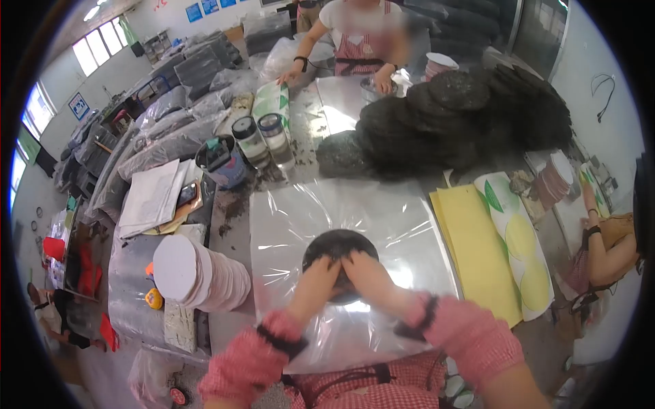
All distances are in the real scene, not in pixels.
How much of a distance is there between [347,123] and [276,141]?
1.149 feet

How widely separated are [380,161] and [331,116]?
0.361m

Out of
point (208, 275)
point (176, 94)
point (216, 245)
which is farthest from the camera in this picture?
point (176, 94)

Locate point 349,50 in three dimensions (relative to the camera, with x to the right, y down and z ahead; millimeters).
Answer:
(97, -782, 836)

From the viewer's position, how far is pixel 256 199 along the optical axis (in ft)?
1.947

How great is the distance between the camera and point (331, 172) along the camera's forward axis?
2.007ft

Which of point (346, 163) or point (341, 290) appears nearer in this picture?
point (341, 290)

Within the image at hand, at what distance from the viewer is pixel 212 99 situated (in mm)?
763

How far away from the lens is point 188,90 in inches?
66.49

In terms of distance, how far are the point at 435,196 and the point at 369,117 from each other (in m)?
0.312

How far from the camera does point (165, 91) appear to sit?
1616mm

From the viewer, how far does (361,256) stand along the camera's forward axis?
16.71 inches

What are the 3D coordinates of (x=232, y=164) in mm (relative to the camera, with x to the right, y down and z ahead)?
(-298, -129, 582)

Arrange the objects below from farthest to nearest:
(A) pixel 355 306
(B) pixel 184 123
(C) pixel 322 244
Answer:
1. (B) pixel 184 123
2. (C) pixel 322 244
3. (A) pixel 355 306

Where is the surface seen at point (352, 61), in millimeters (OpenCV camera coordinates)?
(120, -787, 934)

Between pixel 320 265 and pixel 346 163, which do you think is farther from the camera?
pixel 346 163

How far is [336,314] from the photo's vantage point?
1.256ft

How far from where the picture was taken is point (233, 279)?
41.4cm

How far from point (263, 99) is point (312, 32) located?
1.531 feet

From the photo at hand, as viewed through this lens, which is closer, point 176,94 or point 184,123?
point 184,123

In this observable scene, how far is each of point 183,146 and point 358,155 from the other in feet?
2.423

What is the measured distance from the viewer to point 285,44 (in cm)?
144.3

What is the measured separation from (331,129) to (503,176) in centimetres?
66.1
